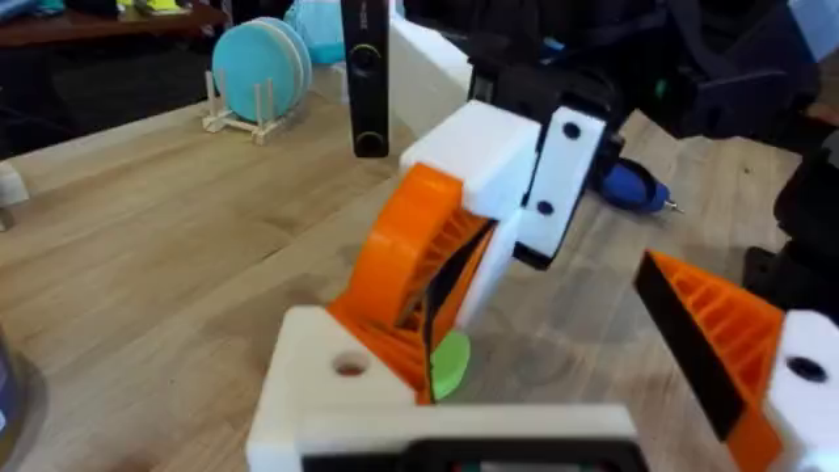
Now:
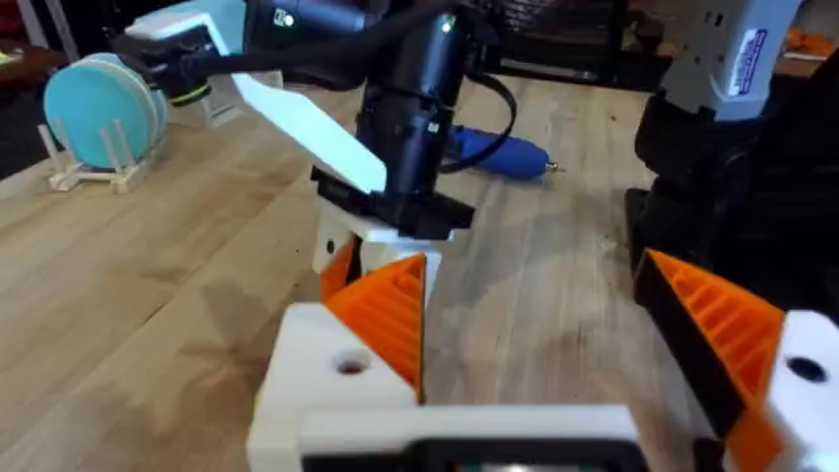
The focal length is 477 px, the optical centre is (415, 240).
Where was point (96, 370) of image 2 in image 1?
[215, 291]
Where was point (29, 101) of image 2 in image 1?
[184, 50]
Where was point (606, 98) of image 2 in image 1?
[742, 150]
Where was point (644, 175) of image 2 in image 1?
[771, 235]
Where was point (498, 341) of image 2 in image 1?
[582, 363]
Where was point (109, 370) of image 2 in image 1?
[225, 294]
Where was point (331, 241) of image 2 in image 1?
hidden
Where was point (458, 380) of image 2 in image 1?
[535, 389]
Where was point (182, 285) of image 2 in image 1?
[297, 236]
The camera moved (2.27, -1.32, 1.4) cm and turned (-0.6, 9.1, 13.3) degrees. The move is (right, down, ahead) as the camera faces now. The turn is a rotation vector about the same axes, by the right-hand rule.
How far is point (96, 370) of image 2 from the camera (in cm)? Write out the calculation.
In image 1: (215, 291)
Lens distortion: small
Without the rotation = (215, 291) rotated by (0.6, -9.1, -13.3) degrees = (138, 347)
Shift in x = 138 − 96 = 42 px
Pixels from centre = 138 − 415 = -277 px
Depth = (focal length × move right − pixels from centre × move ahead) ÷ shift = (477 × 2.27 − (-277) × 1.4) ÷ 42 = (1082.79 − (-387.8)) ÷ 42 = 1470.59 ÷ 42 = 35.0 cm
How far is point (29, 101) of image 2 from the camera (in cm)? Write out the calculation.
In image 1: (184, 50)
Lens distortion: small
Without the rotation = (184, 50) rotated by (0.6, -9.1, -13.3) degrees = (37, 98)
Shift in x = 37 − 29 = 8 px, too small to triangulate
Depth by eye ≈ 279.2 cm
